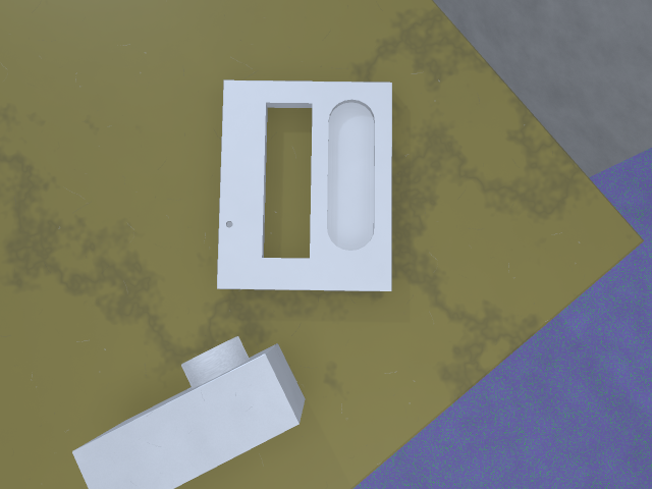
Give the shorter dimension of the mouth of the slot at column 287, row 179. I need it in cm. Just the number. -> 3.8
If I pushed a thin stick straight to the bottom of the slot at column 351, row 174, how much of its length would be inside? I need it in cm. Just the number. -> 0.7
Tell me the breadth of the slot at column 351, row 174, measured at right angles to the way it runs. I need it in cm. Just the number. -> 3.8
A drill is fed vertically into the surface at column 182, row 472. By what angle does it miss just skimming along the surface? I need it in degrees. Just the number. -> 90
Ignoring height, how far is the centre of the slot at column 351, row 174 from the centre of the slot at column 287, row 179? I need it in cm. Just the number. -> 5.2
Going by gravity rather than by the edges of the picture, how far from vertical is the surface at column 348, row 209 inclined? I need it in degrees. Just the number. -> 90
